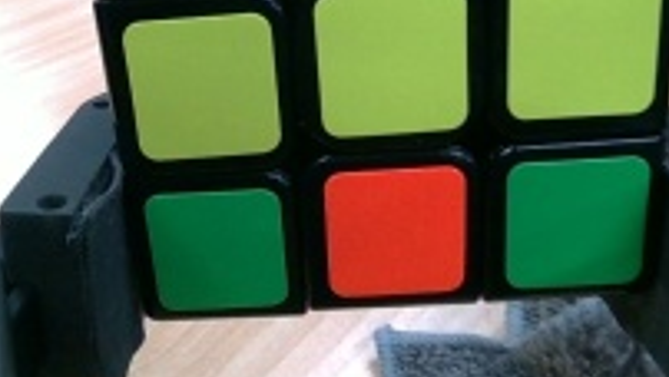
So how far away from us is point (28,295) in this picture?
approx. 0.072 meters
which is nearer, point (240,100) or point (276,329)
point (240,100)
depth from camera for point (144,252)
approx. 0.086 meters
